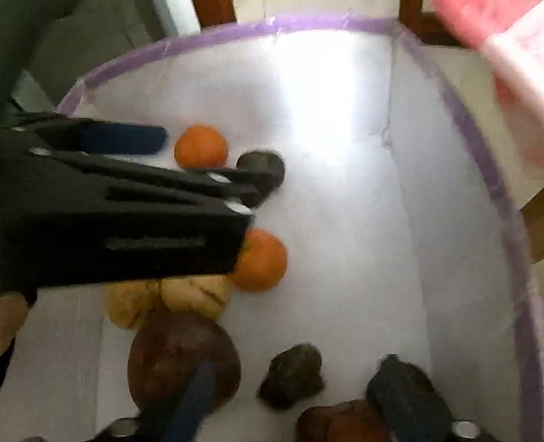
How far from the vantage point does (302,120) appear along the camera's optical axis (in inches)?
10.91

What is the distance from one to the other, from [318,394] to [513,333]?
0.127 meters

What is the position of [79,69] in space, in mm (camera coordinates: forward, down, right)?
(1115, -640, -772)

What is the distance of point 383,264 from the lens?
22.3cm

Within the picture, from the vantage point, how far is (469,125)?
0.445 ft

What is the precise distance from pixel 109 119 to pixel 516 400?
0.321 m

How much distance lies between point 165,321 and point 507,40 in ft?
0.669

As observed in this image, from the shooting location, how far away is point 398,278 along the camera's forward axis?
0.707ft

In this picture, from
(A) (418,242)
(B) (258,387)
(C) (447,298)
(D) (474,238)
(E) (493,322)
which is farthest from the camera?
(A) (418,242)

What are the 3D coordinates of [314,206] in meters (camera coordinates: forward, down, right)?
(0.255, -0.011, 0.032)

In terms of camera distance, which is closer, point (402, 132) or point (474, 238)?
point (474, 238)

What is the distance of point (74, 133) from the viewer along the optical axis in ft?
0.455

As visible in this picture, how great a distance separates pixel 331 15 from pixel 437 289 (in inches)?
7.59

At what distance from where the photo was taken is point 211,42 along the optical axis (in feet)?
0.726

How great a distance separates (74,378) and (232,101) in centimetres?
23.9

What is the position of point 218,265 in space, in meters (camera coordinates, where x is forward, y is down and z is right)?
(0.095, 0.012, -0.015)

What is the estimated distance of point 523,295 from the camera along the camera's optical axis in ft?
0.306

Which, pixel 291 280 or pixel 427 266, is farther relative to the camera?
pixel 291 280

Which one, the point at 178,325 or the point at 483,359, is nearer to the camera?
the point at 483,359

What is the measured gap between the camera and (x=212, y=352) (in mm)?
166

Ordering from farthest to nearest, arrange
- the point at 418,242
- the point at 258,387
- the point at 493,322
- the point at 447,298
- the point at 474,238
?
the point at 418,242
the point at 258,387
the point at 447,298
the point at 474,238
the point at 493,322

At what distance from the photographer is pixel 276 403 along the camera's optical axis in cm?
18.2

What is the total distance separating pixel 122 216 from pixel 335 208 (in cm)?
19.6
